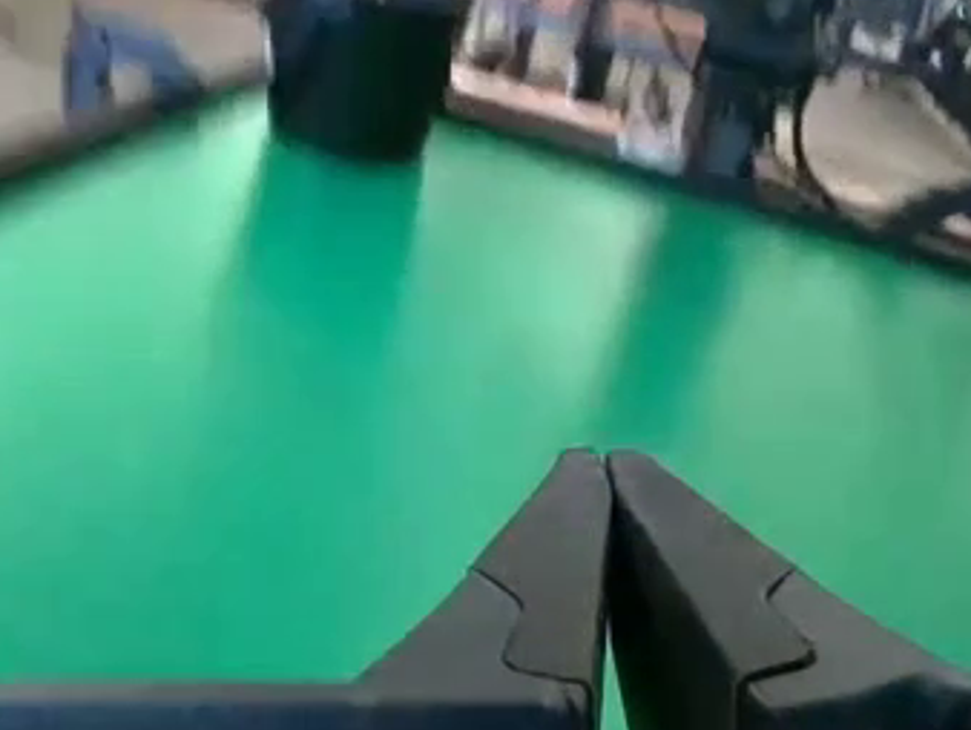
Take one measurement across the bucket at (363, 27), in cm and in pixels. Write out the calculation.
Physical size ≈ 11.3 cm
Opposite edges: (272, 47), (448, 76)
Size in pixels = √((448 − 272)² + (76 − 47)²) = 178 px
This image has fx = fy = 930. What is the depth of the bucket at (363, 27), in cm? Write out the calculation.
Depth = focal length × physical size / size in pixels = 930 × 11.3 / 178 = 59.0 cm
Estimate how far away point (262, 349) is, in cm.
39.7
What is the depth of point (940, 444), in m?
0.465
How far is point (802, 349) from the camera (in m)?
0.527
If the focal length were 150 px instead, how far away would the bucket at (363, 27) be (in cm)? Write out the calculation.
Depth = focal length × physical size / size in pixels = 150 × 11.3 / 178 = 9.5 cm
